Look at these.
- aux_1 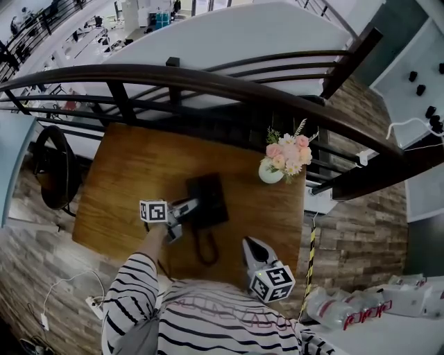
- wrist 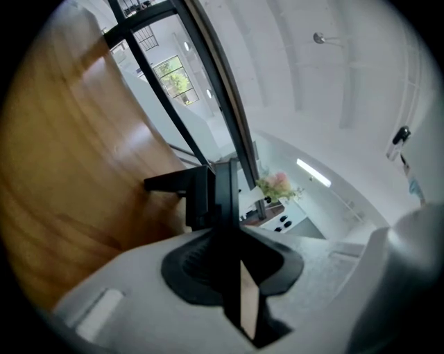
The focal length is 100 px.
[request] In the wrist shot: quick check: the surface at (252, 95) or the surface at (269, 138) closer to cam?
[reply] The surface at (269, 138), I think.
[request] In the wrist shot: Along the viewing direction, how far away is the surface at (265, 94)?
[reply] 314 cm.
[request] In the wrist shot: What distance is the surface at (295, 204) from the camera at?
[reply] I'd estimate 297 cm.
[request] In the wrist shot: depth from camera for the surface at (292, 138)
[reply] Roughly 208 cm.
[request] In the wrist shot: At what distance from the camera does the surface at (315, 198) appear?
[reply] It's roughly 272 cm from the lens.
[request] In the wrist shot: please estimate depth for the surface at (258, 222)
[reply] That's 120 cm.
